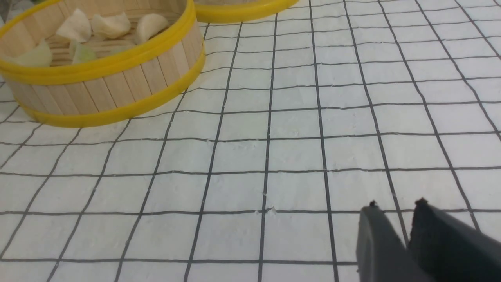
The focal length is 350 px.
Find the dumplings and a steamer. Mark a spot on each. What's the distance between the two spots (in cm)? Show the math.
Dumplings: at (110, 25), depth ≈ 44.0 cm
Steamer: at (113, 88), depth ≈ 35.3 cm
Gap in the image plane ≈ 10.0 cm
Depth gap = 44.0 - 35.3 = 8.7 cm
Straight-line distance = sqrt(gap in the image plane^2 + depth gap^2) = sqrt(10.0^2 + 8.7^2) = 13.3 cm
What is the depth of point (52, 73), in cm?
33.3
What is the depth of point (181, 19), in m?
0.380
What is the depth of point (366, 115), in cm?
34.1
